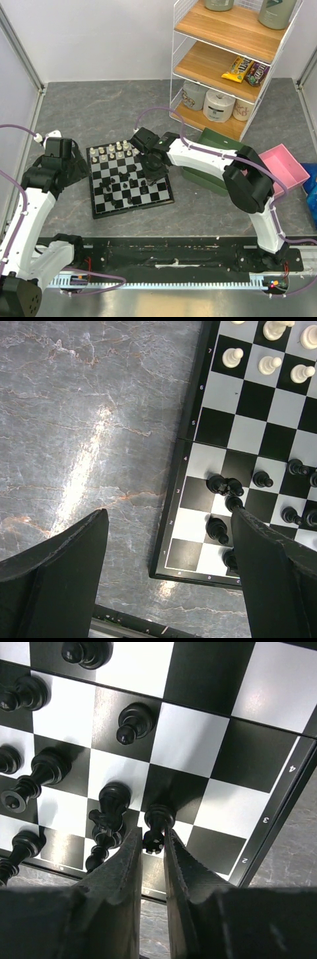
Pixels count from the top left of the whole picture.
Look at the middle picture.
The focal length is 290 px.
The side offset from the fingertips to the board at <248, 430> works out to 7.3 centimetres right.
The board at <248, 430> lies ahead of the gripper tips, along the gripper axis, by 12.6 centimetres.
